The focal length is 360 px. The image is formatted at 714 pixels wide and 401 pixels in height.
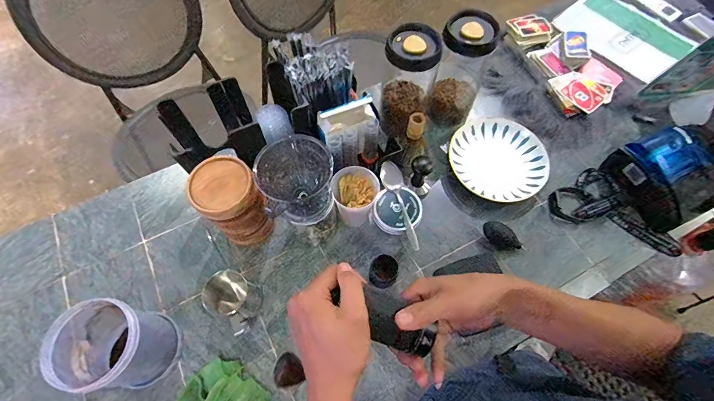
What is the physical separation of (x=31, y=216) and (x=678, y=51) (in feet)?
9.075

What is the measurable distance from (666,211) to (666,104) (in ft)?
1.074

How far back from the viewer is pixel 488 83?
2.885 ft

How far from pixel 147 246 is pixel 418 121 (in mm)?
579

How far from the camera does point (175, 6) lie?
1.042 metres

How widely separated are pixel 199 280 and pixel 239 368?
7.17 inches

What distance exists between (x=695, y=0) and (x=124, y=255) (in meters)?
1.623

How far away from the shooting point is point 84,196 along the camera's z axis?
6.385ft

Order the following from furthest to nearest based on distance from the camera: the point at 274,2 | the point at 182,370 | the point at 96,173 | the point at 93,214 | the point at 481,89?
1. the point at 96,173
2. the point at 274,2
3. the point at 481,89
4. the point at 93,214
5. the point at 182,370

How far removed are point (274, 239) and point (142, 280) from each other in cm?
25.0

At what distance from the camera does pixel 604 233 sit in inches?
28.49

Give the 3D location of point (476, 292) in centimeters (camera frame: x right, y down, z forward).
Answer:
(13.0, 10.0, 38.6)

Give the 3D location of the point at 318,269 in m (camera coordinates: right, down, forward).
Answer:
(-0.073, 0.132, 0.674)

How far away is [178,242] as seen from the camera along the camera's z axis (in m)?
0.699

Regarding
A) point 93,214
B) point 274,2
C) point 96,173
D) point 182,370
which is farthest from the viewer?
point 96,173

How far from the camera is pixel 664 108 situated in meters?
0.870

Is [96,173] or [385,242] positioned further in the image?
[96,173]

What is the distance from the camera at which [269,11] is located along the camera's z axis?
50.88 inches

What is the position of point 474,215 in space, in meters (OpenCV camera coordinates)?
(0.240, 0.032, 0.728)

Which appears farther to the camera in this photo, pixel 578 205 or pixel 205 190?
pixel 578 205

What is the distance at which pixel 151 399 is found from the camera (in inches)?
22.87

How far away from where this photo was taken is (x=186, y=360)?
23.84 inches

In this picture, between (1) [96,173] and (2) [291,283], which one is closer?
(2) [291,283]
